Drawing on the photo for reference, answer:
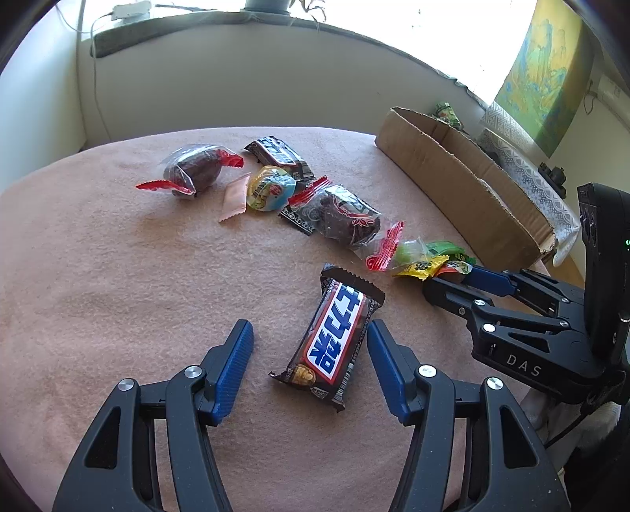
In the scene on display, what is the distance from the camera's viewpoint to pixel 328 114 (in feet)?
2.188

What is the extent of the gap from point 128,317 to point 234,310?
0.066m

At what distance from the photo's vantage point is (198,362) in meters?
0.107

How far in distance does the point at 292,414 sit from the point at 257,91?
0.703 m

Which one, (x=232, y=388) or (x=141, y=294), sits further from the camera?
(x=141, y=294)

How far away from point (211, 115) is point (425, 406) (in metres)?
0.726

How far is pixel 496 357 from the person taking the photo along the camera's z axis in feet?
0.278

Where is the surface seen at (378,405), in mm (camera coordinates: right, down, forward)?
(38, 80, 113)

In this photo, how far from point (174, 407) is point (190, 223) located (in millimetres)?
133

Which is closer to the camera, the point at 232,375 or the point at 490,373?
the point at 232,375

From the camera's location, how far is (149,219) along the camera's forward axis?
151 millimetres

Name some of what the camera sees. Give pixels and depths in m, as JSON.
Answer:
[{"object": "fuzzy pink cloth", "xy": [118, 295], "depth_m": 0.114}, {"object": "glossy brown chocolate bar", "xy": [335, 339], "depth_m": 0.111}]

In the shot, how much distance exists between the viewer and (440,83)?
632 millimetres

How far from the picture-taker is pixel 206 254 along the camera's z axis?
14.8 cm

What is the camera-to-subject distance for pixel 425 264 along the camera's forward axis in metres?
0.161

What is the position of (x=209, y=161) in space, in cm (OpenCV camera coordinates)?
(-7.8, -7.8, 16.6)

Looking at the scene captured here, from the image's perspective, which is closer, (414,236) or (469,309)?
(469,309)

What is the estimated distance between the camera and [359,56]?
20.24 inches
